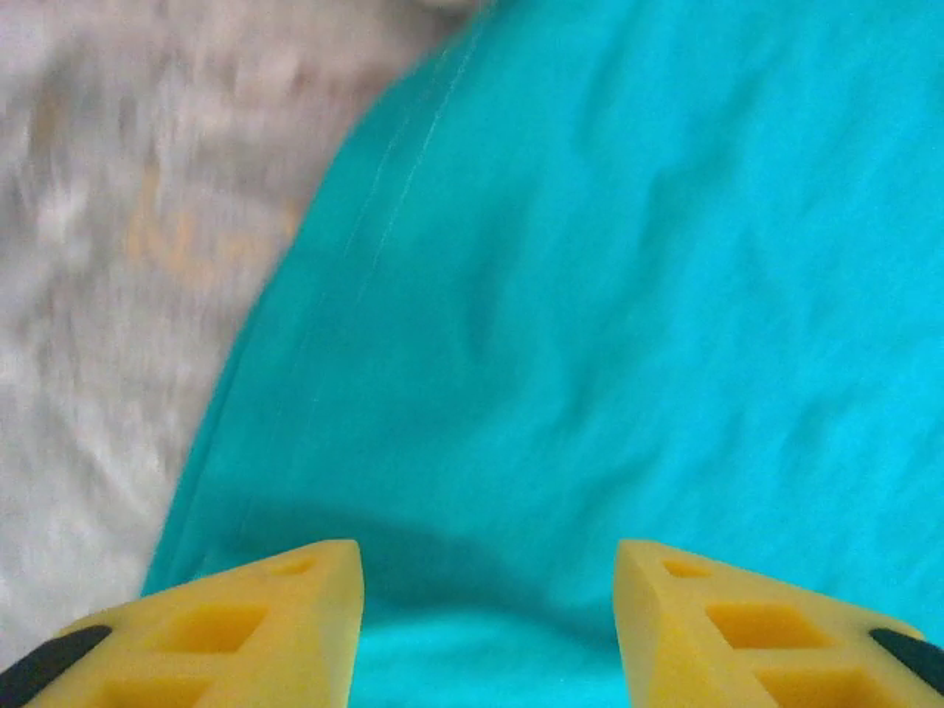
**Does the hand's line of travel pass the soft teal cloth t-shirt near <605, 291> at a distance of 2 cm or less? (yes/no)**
no

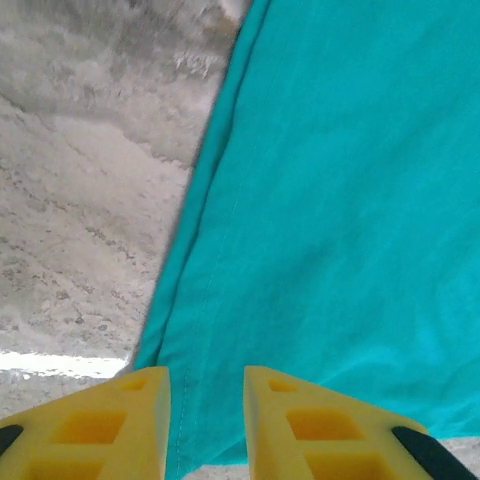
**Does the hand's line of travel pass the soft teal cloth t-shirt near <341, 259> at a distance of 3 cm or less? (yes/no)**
no

